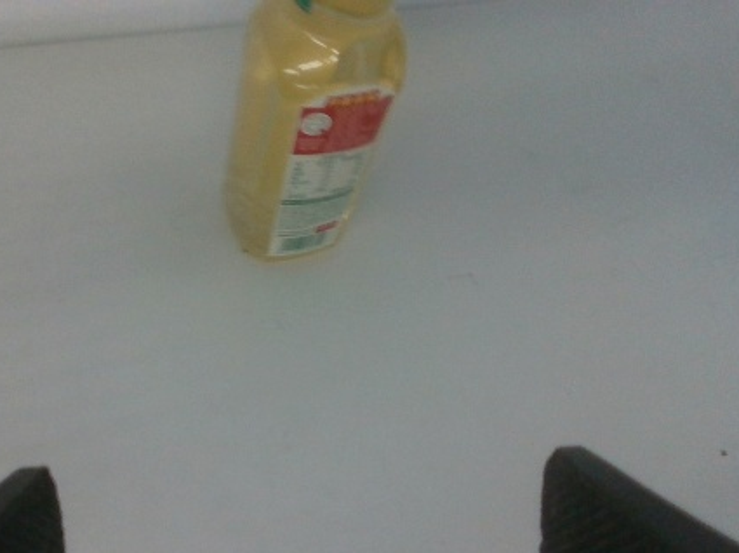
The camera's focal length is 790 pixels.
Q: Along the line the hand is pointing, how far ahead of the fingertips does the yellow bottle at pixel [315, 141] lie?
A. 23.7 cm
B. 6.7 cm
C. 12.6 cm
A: A. 23.7 cm
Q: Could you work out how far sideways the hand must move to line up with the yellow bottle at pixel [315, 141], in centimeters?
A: right: 1.0 cm
